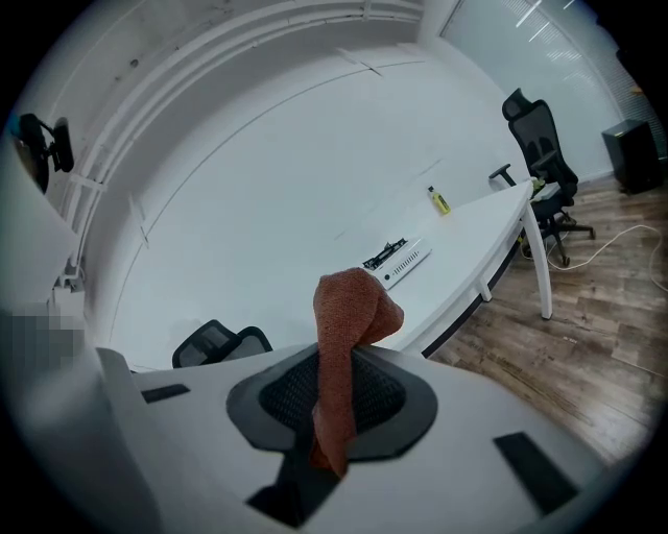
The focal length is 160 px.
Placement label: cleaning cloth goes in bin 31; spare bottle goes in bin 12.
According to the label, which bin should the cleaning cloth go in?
The cleaning cloth should go in bin 31.
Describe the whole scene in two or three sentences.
A wide-angle view shows a bright office-like room with white walls, a white table and a wood-look floor. A reddish-brown cloth is in the foreground, and a yellow bottle and a white device sit on the table. Black office chairs are nearby.
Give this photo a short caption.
Reddish-brown cloth in a white office
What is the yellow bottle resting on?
The yellow bottle is on the white table.
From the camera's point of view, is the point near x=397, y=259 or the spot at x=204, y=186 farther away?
spot at x=204, y=186
